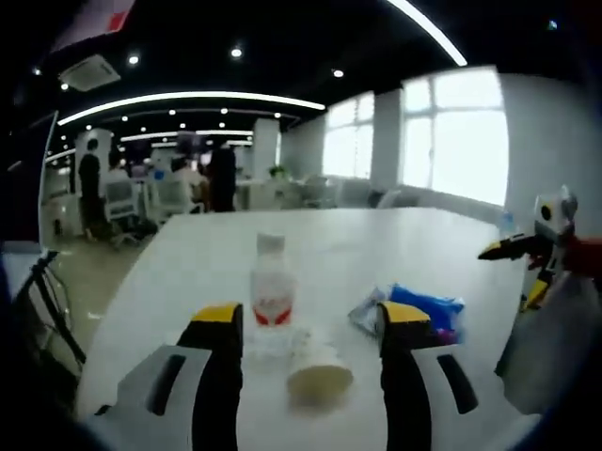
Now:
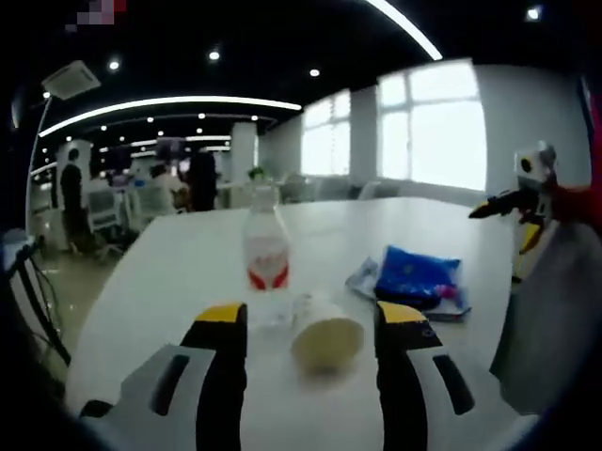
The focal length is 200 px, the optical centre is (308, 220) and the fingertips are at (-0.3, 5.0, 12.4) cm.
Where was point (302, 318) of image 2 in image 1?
[298, 357]
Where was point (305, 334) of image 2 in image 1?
[299, 375]
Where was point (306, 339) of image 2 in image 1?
[299, 378]
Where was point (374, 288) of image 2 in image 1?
[375, 325]
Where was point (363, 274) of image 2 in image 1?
[367, 306]
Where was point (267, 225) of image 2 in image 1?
[273, 266]
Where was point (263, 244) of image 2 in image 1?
[269, 284]
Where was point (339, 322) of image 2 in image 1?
[330, 368]
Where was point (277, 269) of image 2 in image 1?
[280, 310]
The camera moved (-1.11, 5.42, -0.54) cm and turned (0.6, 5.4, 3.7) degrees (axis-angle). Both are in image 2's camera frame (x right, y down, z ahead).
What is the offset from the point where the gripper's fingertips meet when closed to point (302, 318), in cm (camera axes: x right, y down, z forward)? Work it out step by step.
Same point in image 1: (298, 357)
Lens distortion: too large to triangulate
Depth ≈ 17.8 cm
Right of the camera ≈ -0.6 cm
Down from the camera ≈ 9.5 cm
Offset = (right, down, depth) - fingertips = (-0.6, 9.5, 17.8) - (-0.3, 5.0, 12.4) = (-0.3, 4.5, 5.4) cm
Between the fingers? no
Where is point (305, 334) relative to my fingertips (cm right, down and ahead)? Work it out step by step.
Same point in image 1: (299, 375)
Lens distortion: too large to triangulate
Depth ≈ 15.6 cm
Right of the camera ≈ -0.3 cm
Down from the camera ≈ 10.1 cm
Offset = (right, down, depth) - fingertips = (-0.3, 10.1, 15.6) - (-0.3, 5.0, 12.4) = (0.0, 5.1, 3.2) cm
Between the fingers? no
